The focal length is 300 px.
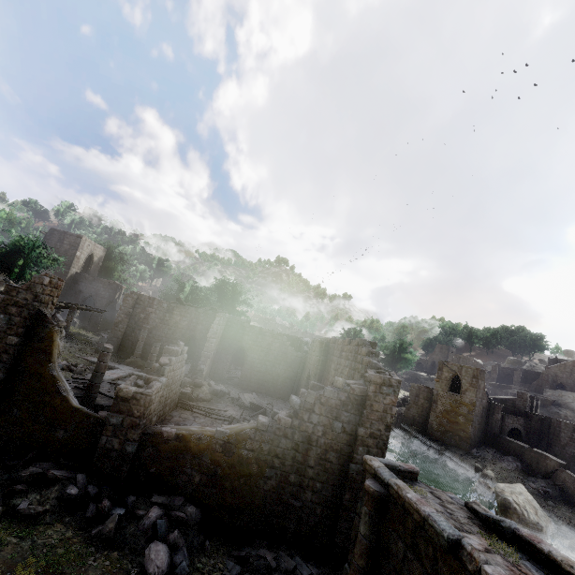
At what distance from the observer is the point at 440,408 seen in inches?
1752

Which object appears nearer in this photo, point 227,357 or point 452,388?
point 227,357

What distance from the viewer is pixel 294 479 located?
12.0 metres

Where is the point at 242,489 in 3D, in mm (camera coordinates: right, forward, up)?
(-1808, 11677, -8012)

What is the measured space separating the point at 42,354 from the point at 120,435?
4551 mm

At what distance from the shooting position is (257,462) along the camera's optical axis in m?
11.9

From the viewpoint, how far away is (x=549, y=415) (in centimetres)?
6071

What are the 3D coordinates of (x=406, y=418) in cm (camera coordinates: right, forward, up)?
(1981, 4955, -2192)

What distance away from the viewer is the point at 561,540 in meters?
24.9

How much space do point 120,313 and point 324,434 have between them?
26.5 metres

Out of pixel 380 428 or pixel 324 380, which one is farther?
pixel 324 380

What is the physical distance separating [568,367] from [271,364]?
74.3 meters

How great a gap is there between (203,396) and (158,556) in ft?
43.6

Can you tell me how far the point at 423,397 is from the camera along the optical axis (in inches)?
1905

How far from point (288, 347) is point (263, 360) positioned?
2.98m

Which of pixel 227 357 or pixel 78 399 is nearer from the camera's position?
pixel 78 399

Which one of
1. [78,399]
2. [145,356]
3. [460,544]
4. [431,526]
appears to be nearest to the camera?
[460,544]

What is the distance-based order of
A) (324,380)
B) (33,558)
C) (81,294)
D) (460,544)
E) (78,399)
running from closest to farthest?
(460,544) → (33,558) → (78,399) → (324,380) → (81,294)

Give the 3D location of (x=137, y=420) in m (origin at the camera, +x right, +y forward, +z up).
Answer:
(-5.79, 11.39, -5.16)

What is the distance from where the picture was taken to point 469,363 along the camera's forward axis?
79018 mm

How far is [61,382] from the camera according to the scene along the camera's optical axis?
1184 centimetres

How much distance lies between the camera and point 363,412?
12.3 meters

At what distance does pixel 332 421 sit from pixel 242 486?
439 centimetres
